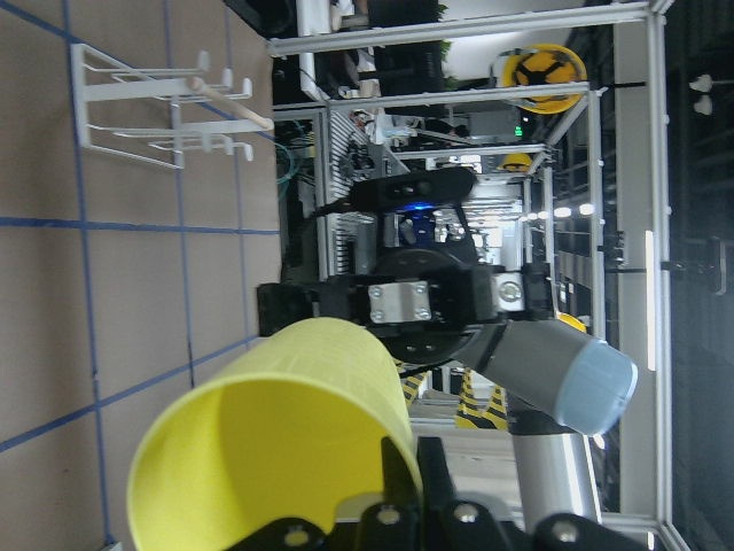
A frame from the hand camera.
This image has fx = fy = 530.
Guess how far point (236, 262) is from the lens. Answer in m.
1.137
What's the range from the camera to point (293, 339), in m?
0.179
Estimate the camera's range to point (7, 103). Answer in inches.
22.8
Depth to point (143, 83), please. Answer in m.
0.662
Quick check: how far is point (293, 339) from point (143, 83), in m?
0.607
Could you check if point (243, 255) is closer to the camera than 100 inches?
yes
